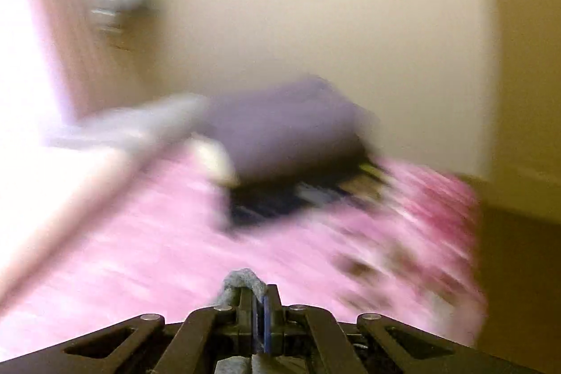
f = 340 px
Input: For the grey garment at 288,129, is its width over 0.5 m? Write 1 for yes and 0 for no.
Output: 0
Input: Which is closer to the camera if you compare the grey garment at 288,129 and the pink flowered blanket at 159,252?
Output: grey garment
